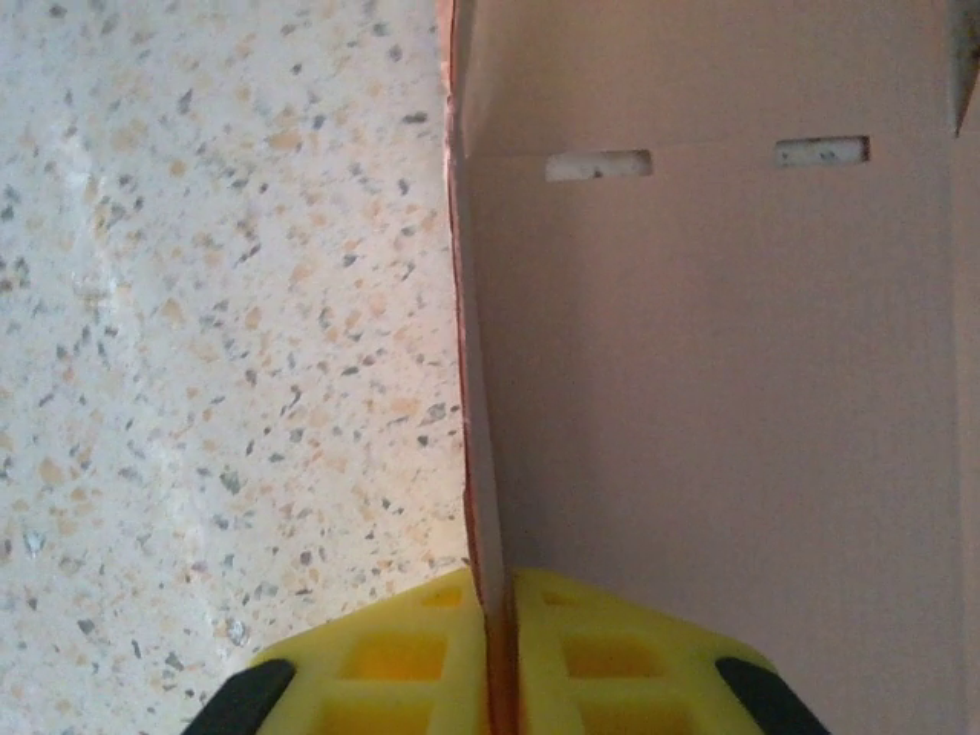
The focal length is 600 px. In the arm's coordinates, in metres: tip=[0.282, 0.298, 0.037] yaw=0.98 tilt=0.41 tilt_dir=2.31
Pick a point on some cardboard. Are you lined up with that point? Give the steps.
Cardboard: at (723, 356)
Going straight down, the gripper lands at: (489, 548)
Gap right in the image ≈ 0.046 m
Gap up in the image ≈ 0.036 m
Image right, in the arm's axes = (cos(yaw), sin(yaw)) = (cos(0.98), sin(0.98)) = (0.557, 0.830)
Image up, in the arm's axes = (-sin(yaw), cos(yaw)) = (-0.830, 0.557)
Move = gap right × image right + gap up × image up = 0.046 × (0.557, 0.830) + 0.036 × (-0.830, 0.557) = (-0.004, 0.058) m
Goal = tip + move = (0.282, 0.298) + (-0.004, 0.058) = (0.278, 0.356) m
Distance to move = √((-0.004)² + 0.058²) = 0.058 m
Lined up (within 0.02 m)? 0.058 ≥ 0.02, so no
